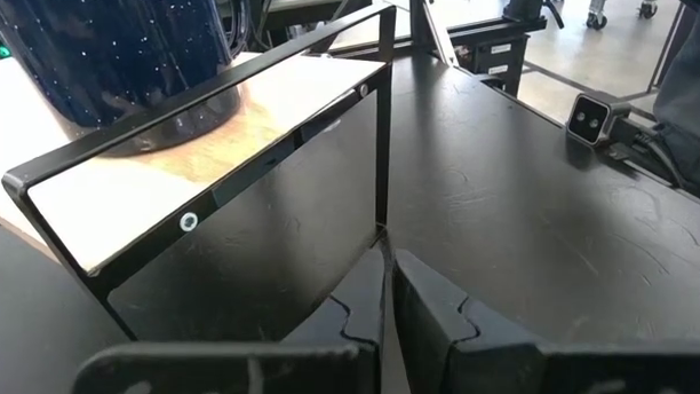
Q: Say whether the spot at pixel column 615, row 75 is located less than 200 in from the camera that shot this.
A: yep
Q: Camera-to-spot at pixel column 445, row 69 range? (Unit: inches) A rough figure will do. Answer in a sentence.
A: In camera coordinates, the spot at pixel column 445, row 69 has a depth of 26 in.
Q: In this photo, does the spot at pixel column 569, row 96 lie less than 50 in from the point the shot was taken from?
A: nope
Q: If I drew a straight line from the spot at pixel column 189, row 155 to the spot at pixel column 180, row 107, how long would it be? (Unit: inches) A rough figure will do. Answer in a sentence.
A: Between the spot at pixel column 189, row 155 and the spot at pixel column 180, row 107, the distance is 2 in.
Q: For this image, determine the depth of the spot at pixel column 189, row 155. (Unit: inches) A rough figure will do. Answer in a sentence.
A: From the viewpoint of this photo, the spot at pixel column 189, row 155 is 7 in away.
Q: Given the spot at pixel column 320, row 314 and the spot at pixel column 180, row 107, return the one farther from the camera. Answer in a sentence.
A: For the spot at pixel column 320, row 314 versus the spot at pixel column 180, row 107, the deeper object is the spot at pixel column 180, row 107.
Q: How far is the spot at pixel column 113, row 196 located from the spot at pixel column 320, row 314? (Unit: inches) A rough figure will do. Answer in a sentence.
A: The vector from the spot at pixel column 113, row 196 to the spot at pixel column 320, row 314 has a length of 5 in.
